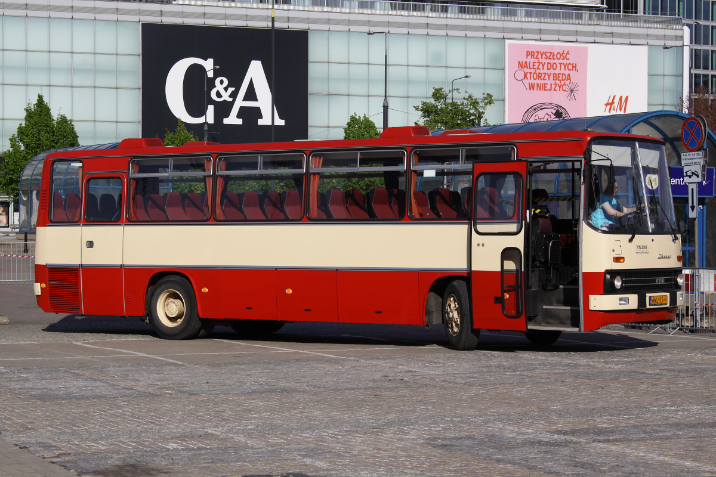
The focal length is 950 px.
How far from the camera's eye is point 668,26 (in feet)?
259

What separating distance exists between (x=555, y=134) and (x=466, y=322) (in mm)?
2984

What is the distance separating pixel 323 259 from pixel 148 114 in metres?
57.0

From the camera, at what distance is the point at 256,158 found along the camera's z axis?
15477 millimetres

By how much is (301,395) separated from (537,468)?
3.74 metres

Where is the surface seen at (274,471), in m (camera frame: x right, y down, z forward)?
(-0.58, 1.63, 6.61)

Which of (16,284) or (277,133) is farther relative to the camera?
(277,133)

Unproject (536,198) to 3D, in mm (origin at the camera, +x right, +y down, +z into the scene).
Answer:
(2613, -591, 13875)

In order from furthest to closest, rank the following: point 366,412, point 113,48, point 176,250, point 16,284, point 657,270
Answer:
point 113,48 → point 16,284 → point 176,250 → point 657,270 → point 366,412

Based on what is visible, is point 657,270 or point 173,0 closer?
point 657,270

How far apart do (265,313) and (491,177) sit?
4380 mm

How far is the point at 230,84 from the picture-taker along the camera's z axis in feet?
229

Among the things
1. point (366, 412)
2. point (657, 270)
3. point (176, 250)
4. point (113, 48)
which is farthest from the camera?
point (113, 48)

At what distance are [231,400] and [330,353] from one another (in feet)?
14.4

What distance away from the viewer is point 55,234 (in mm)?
17125

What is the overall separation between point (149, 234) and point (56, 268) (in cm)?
202

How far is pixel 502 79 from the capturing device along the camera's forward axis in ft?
250

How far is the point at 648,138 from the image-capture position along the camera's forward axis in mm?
13789

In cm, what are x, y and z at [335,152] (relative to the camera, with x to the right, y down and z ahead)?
(-36, -136, 1488)

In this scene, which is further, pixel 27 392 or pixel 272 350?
pixel 272 350

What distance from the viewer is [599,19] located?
79.2 meters

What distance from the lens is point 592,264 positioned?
1299 centimetres

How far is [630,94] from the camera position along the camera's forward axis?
78250mm
